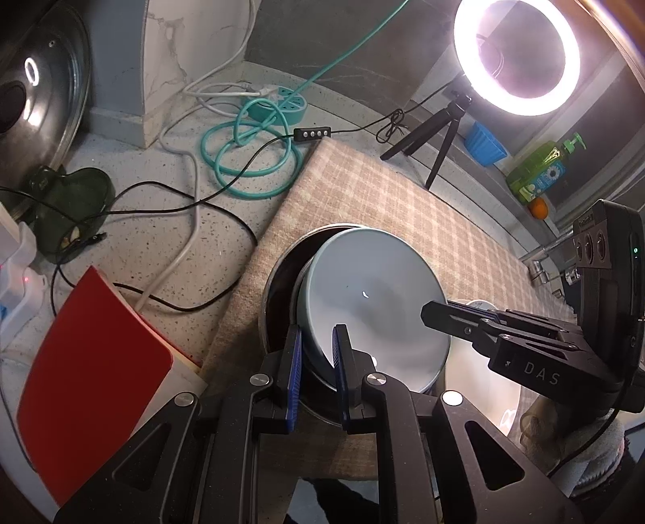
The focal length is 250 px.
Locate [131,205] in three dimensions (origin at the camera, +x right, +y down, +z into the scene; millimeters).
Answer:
(-220, -73, 225)

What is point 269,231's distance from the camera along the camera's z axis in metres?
0.241

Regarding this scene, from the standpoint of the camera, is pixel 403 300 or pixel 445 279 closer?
pixel 403 300

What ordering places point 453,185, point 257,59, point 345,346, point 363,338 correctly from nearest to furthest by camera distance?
point 345,346 < point 363,338 < point 257,59 < point 453,185

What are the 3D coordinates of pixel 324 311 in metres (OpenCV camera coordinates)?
(0.004, 0.026, 0.145)

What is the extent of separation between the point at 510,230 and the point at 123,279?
84.2 cm

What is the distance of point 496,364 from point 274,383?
10.5cm

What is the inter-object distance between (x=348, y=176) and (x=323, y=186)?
0.164 feet

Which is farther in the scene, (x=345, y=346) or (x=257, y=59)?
(x=257, y=59)

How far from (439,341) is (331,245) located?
0.102 meters

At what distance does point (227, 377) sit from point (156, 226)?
17.9 centimetres

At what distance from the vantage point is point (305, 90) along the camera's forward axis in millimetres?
421

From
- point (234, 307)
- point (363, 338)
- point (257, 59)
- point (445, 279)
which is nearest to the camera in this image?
point (363, 338)

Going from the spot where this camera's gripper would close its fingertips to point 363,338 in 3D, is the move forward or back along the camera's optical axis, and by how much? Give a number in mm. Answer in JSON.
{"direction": "forward", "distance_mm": 27}

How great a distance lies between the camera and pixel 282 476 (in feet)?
0.513

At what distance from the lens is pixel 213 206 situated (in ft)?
0.862

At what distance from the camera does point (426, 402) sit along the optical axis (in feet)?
0.231

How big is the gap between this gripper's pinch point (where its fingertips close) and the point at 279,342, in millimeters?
27

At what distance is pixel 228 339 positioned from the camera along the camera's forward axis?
184 millimetres

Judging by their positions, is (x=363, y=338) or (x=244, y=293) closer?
(x=363, y=338)

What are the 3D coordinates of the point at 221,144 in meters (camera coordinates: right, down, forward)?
(-0.141, -0.180, 0.310)

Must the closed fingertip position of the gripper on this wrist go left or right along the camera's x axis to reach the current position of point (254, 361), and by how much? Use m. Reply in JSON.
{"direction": "left", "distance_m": 0.051}

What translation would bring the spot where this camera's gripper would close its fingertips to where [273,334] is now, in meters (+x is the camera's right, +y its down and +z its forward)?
(-0.026, 0.005, 0.011)

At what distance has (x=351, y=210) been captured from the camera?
0.967 ft

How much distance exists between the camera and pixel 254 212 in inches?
11.11

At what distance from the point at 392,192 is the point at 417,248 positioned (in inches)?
3.77

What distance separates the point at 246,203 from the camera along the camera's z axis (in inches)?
11.15
